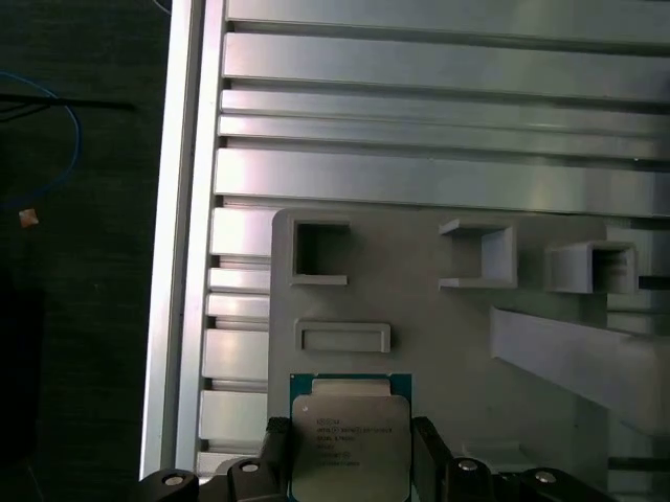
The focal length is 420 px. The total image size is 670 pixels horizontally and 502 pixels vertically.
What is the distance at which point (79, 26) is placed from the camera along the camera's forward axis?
112.5 centimetres

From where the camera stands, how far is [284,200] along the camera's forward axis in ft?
0.900

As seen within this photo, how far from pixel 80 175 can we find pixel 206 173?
3.442ft

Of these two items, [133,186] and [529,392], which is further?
[133,186]

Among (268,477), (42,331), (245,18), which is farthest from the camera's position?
(42,331)

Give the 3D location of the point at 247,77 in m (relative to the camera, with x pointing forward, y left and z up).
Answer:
(0.275, 0.059, 0.119)

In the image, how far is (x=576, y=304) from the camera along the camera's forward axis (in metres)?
0.266

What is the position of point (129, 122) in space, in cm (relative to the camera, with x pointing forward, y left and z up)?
(111.5, 56.0, 36.3)

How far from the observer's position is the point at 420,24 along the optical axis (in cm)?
27.7

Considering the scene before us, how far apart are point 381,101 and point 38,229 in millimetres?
1177

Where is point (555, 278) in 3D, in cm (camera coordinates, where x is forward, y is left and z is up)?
(25.7, -13.7, -1.4)

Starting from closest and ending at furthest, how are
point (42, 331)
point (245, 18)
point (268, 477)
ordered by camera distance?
1. point (268, 477)
2. point (245, 18)
3. point (42, 331)

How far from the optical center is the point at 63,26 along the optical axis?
44.32 inches

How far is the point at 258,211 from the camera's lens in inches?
10.70

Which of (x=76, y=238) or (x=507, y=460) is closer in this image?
(x=507, y=460)

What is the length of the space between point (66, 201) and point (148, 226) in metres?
0.236

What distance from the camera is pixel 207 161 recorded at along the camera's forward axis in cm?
27.3

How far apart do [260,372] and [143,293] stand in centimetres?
94.9

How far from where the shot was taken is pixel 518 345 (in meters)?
0.229

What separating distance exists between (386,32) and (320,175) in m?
0.108

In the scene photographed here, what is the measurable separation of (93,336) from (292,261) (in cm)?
108.7

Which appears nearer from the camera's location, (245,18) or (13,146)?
(245,18)

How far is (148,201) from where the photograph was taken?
110.7 cm
